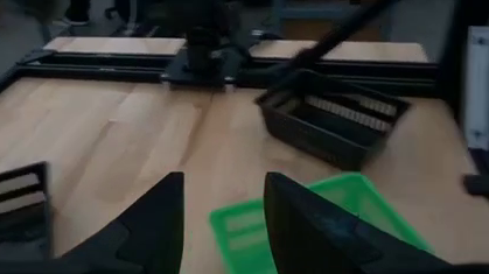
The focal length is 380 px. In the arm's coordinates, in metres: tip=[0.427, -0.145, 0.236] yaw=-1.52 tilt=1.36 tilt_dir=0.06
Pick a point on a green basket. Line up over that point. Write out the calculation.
Green basket: pixel (256, 261)
Where the gripper would land: below the image
Gap right in the image ≈ 0.034 m
Gap up in the image ≈ 0.153 m
Image right, in the arm's axes = (cos(yaw), sin(yaw)) = (cos(-1.52), sin(-1.52)) = (0.051, -0.999)
Image up, in the arm's axes = (-sin(yaw), cos(yaw)) = (0.999, 0.051)
Move = gap right × image right + gap up × image up = 0.034 × (0.051, -0.999) + 0.153 × (0.999, 0.051) = (0.155, -0.026) m
Goal = tip + move = (0.427, -0.145) + (0.155, -0.026) = (0.582, -0.171) m
Length of the move = √(0.155² + (-0.026)²) = 0.157 m
Lined up already (within 0.02 m)? 0.157 ≥ 0.02, so no
